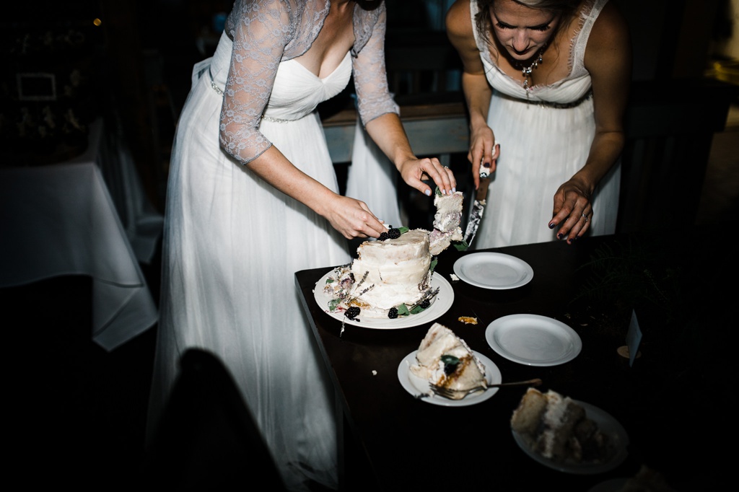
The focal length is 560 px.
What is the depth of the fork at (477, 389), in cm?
124.5
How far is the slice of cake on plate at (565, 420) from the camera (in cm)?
110.4
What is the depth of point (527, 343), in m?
1.465
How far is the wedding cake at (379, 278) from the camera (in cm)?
154.5
